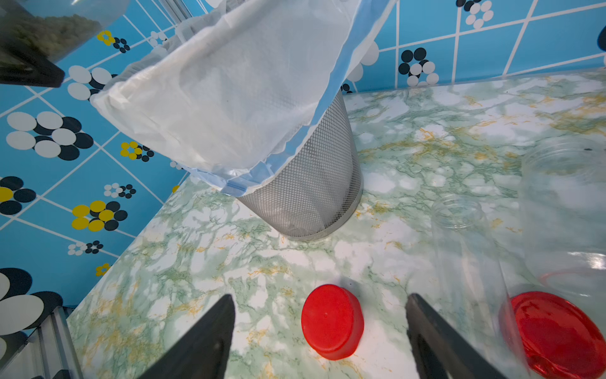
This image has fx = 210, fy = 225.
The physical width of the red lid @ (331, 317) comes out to 70 millimetres.
